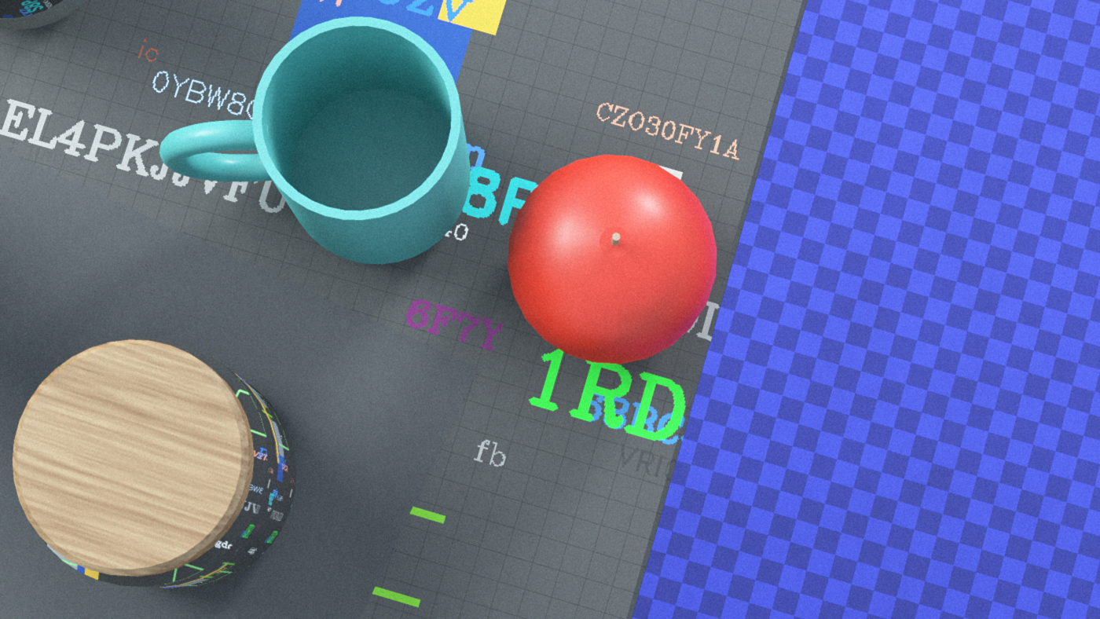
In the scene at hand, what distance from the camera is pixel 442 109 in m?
0.72

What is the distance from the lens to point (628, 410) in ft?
2.39

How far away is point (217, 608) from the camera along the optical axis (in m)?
0.72

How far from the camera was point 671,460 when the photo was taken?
0.72 metres

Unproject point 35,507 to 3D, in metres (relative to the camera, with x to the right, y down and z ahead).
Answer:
(-0.158, 0.061, 0.620)

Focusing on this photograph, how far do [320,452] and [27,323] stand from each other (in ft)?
0.38

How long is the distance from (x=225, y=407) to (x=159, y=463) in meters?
0.03

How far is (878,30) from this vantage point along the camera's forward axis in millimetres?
1697

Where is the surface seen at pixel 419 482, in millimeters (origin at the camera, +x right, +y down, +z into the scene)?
(-47, 62, 723)

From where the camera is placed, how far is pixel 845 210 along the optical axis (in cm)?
167.4

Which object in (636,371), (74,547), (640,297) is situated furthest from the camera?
(636,371)

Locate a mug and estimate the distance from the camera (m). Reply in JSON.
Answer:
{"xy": [348, 140], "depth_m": 0.737}

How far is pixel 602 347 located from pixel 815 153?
40.53 inches

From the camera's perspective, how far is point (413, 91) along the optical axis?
73.2cm

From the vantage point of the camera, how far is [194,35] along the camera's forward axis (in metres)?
0.75

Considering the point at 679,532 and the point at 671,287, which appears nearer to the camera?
the point at 671,287

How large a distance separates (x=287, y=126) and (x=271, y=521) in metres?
0.14

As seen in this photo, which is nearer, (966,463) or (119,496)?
(119,496)
